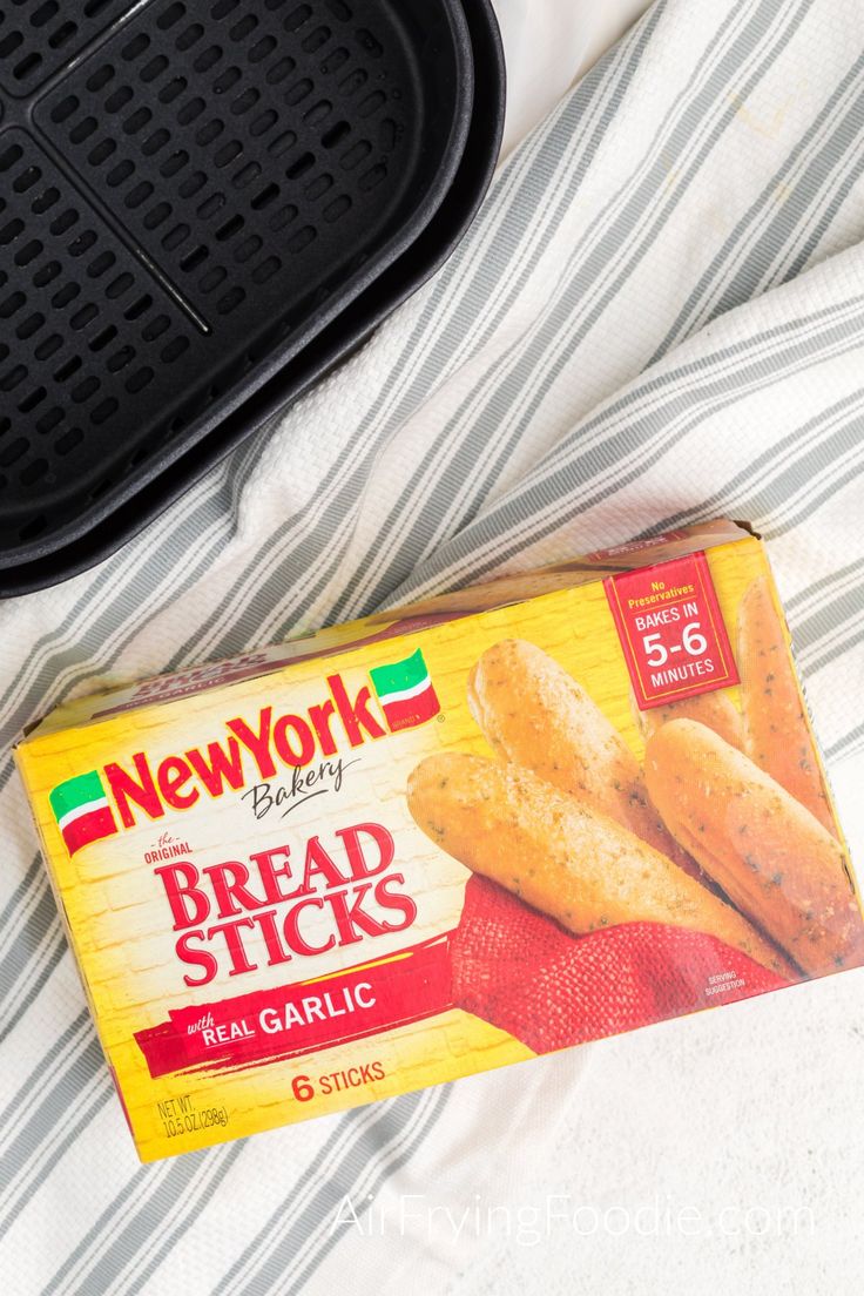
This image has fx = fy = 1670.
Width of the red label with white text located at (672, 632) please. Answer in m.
0.030
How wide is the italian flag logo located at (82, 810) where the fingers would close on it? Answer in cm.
1.6
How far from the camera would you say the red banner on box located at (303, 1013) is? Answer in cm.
48.9
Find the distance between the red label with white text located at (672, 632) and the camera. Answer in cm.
47.8
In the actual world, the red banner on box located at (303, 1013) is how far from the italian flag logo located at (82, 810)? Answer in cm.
8.8
